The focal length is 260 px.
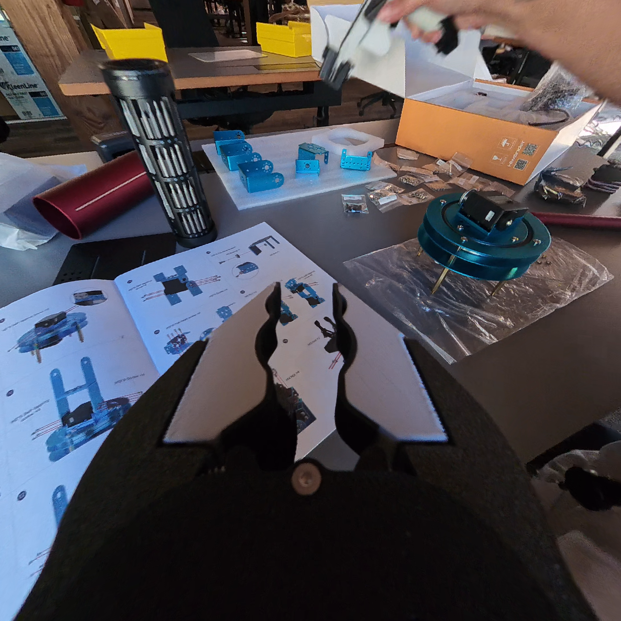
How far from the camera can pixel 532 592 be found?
0.127 ft

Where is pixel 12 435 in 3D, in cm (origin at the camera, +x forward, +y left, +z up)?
(18.9, 21.5, -9.0)

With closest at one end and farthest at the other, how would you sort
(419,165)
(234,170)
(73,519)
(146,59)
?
(73,519) < (146,59) < (234,170) < (419,165)

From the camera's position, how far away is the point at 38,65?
1623 mm

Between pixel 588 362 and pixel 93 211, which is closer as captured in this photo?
pixel 588 362

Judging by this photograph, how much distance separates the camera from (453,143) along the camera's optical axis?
525 mm

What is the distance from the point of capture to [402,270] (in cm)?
33.3

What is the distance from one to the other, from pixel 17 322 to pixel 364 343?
333 millimetres

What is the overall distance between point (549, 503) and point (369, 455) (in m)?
0.27

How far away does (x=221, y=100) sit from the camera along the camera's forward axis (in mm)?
1068

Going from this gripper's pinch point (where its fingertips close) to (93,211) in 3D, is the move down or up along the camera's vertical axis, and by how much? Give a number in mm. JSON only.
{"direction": "up", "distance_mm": 116}

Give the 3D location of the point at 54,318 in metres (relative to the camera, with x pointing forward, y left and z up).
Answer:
(0.247, 0.243, -0.008)

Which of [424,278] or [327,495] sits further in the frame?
[424,278]

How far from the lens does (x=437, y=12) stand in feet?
1.15

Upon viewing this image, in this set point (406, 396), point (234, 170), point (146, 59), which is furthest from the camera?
point (234, 170)

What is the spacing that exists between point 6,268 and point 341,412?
459mm

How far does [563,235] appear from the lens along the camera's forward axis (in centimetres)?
39.1

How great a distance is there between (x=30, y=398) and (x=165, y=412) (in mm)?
229

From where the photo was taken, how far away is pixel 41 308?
0.25 m

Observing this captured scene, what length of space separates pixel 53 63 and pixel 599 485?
2884 millimetres

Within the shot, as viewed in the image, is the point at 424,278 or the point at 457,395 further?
the point at 424,278

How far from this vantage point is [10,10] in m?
1.46

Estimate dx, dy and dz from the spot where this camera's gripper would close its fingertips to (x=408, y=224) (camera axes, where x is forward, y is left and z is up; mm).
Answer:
(248, -151, 117)

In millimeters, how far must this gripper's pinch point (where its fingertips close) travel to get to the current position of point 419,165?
533

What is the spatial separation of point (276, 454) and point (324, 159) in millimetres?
525

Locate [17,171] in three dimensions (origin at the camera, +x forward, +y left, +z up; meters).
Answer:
(0.345, 0.388, 0.183)

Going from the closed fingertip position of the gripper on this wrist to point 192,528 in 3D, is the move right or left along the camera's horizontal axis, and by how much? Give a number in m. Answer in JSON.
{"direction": "left", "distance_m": 0.020}
